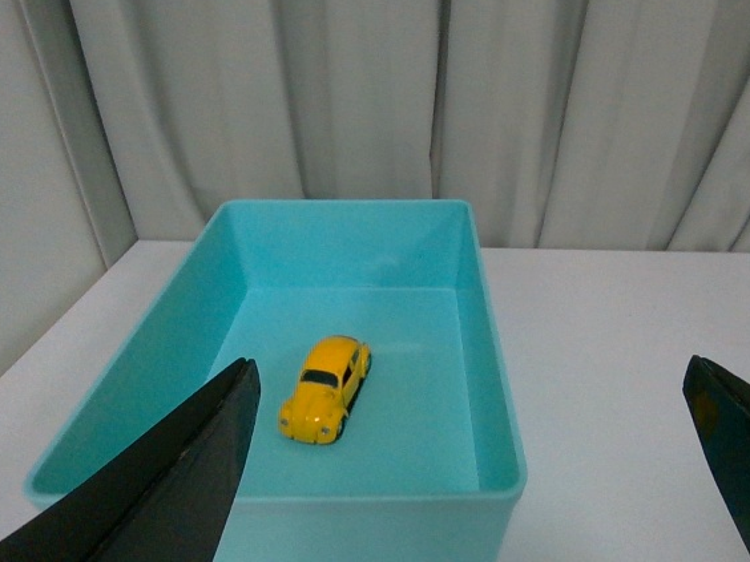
The off-center distance of the toy at x=326, y=387 from the gripper centerline is 72 mm to the left.
Along the camera's viewing axis, the toy at x=326, y=387 is 376 mm out.
Seen from the hand camera, aiming at the toy at x=326, y=387 calls for a shift down.
In gripper coordinates, the offset from the fingertips to the bin at x=488, y=363 is 37 mm to the right, 156 mm down and 173 mm forward.
